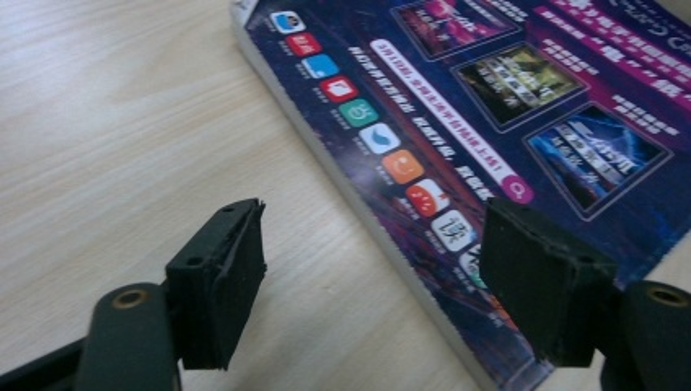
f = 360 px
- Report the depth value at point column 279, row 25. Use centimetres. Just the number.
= 16.7
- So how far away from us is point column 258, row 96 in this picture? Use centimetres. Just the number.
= 15.7
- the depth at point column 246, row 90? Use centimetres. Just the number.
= 15.8
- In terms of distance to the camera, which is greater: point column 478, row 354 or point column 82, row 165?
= point column 82, row 165
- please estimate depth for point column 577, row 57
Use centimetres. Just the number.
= 19.0
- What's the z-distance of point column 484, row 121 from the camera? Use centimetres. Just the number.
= 15.6
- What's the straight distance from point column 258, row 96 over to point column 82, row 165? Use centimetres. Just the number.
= 7.2
